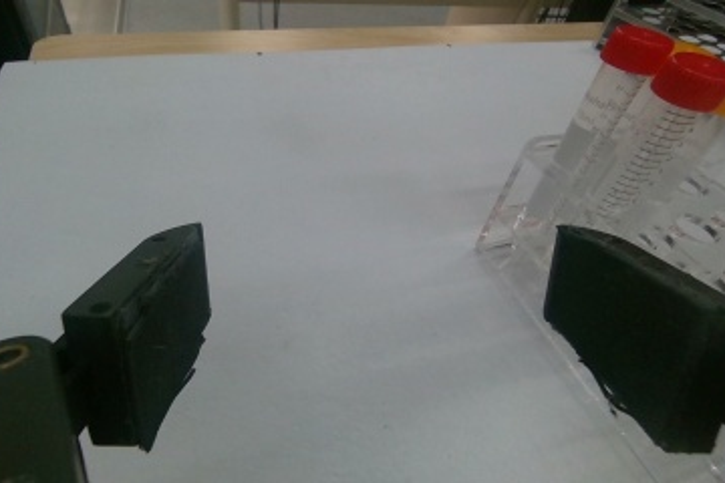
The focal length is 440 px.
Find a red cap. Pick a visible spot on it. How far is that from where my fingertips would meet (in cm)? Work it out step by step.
Where the fingertips would meet: pixel (371, 249), depth ≈ 11.2 cm
Red cap: pixel (695, 81), depth ≈ 13.7 cm
Ahead = object depth - fingertip depth = 13.7 - 11.2 = 2.5 cm
Right of the fingertips ≈ 10.5 cm
Down from the fingertips ≈ -5.3 cm
Distance = sqrt(ahead^2 + right^2 + down^2) = sqrt(2.5^2 + 10.5^2 + (-5.3)^2) = 12.0 cm
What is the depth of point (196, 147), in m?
0.290
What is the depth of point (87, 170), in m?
0.264
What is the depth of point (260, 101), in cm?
33.9
